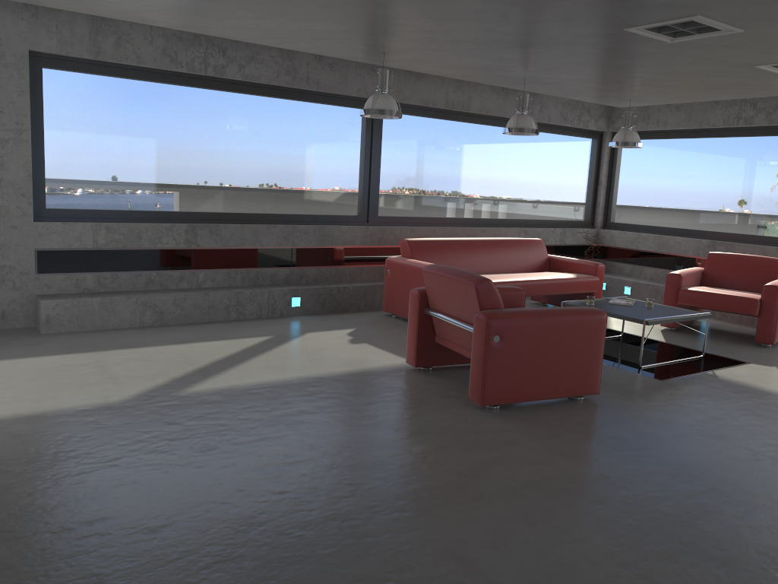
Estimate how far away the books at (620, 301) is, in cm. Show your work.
Edge pixels: (609, 299), (635, 303)
Real size: about 26.1 cm
Size in pixels = sqrt((635 - 609)^2 + (303 - 299)^2) = 26 px
Focal length: about 670 px
Distance = focal length * real size / size in pixels = 670 * 26.1 / 26 = 672.6 cm
